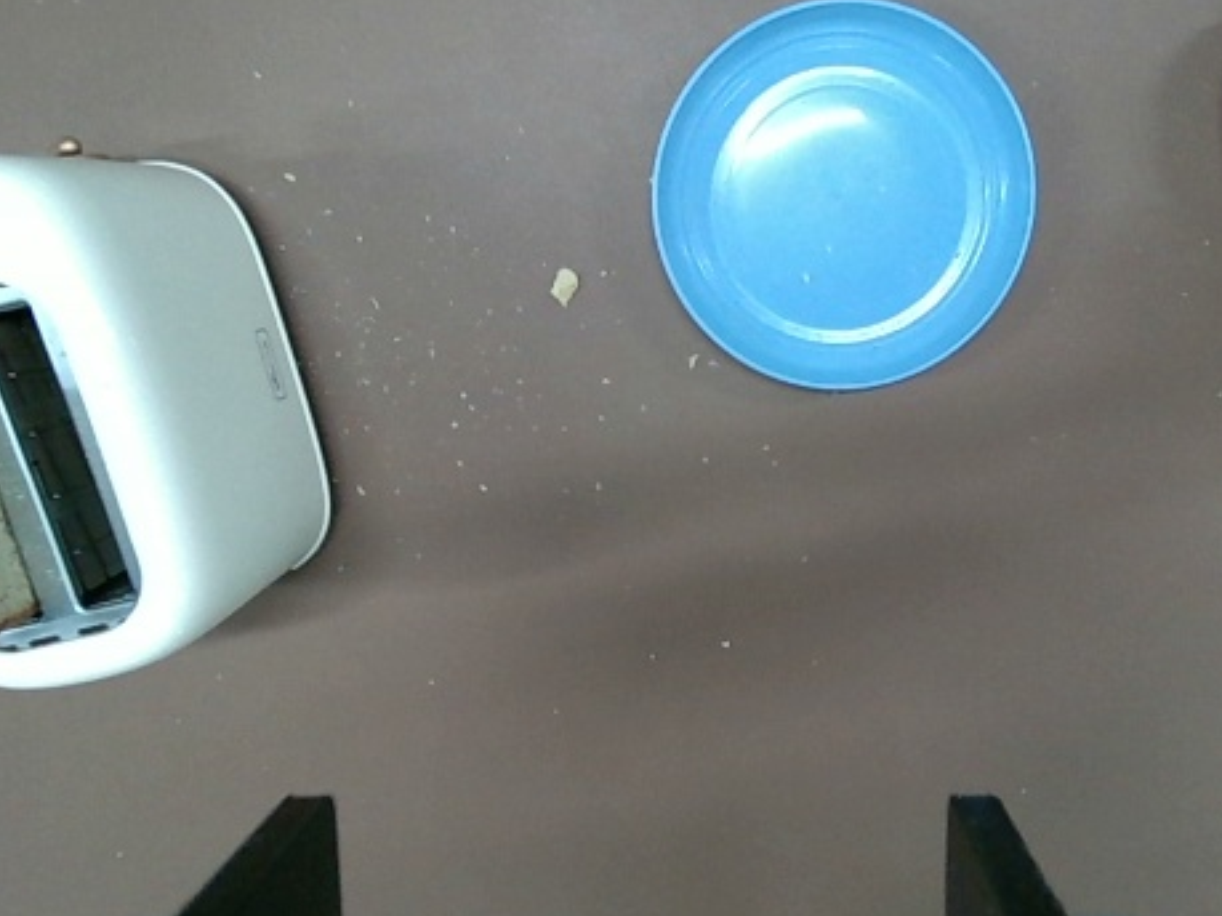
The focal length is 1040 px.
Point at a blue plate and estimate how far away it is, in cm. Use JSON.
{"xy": [847, 155], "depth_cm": 54.4}
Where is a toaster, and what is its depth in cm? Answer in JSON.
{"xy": [97, 302], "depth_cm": 41.0}
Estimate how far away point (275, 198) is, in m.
0.556
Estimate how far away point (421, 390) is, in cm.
57.7
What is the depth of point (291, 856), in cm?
13.4
